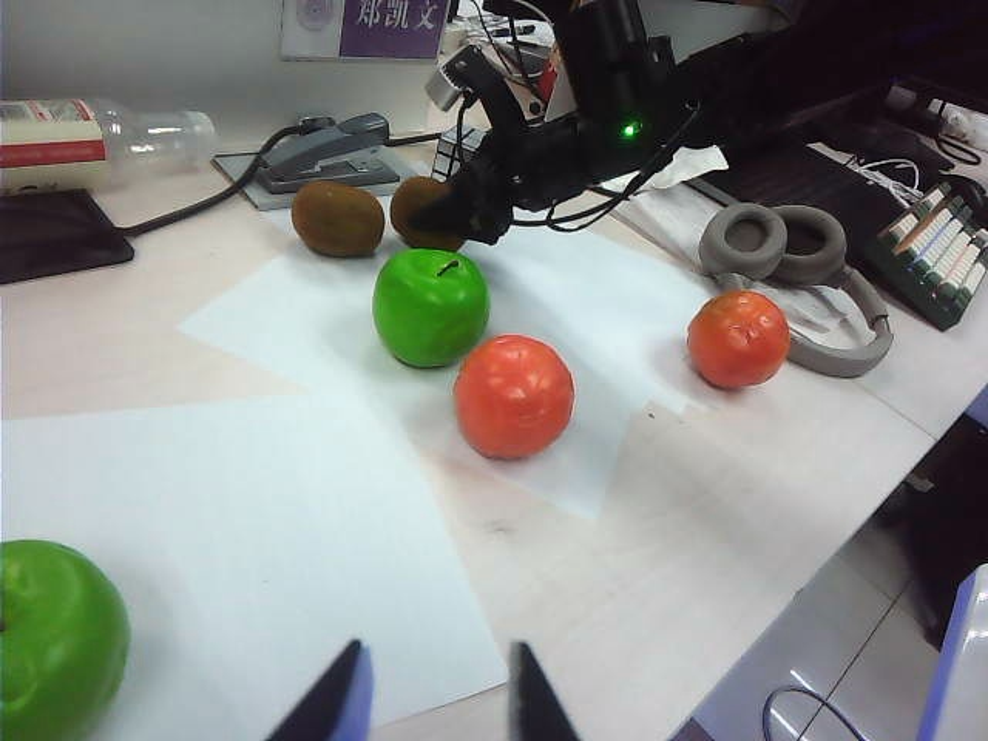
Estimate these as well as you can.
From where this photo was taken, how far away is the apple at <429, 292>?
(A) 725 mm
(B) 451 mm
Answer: B
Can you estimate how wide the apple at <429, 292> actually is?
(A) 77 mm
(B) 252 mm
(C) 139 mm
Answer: A
